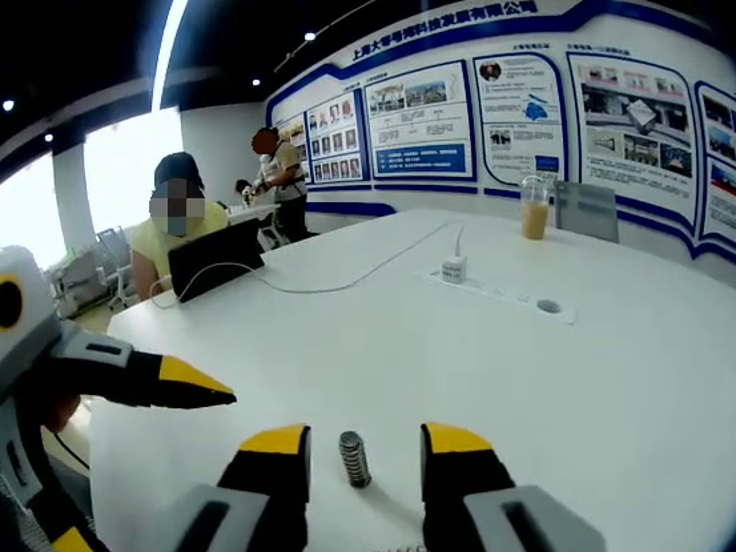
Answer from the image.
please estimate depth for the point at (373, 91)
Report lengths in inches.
It's 96.2 inches away.
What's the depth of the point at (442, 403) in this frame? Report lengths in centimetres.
It's 22.5 centimetres away.
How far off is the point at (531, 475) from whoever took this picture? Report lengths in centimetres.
Approximately 13.9 centimetres.
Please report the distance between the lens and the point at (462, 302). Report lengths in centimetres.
39.3 centimetres.
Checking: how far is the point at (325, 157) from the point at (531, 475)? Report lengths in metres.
I'd say 3.704 metres.
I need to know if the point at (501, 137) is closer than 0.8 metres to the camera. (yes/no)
no
